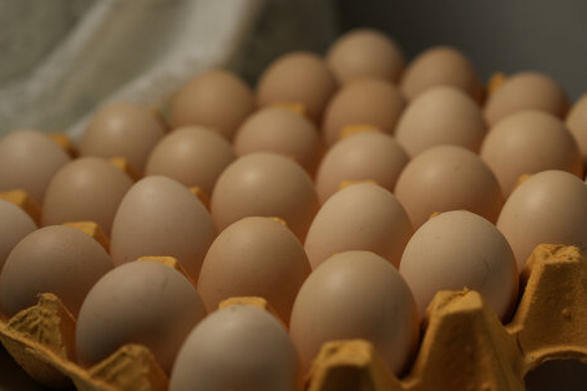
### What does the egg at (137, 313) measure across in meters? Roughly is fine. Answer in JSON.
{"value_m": 0.04}

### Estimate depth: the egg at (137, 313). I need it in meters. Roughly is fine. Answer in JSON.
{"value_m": 0.46}

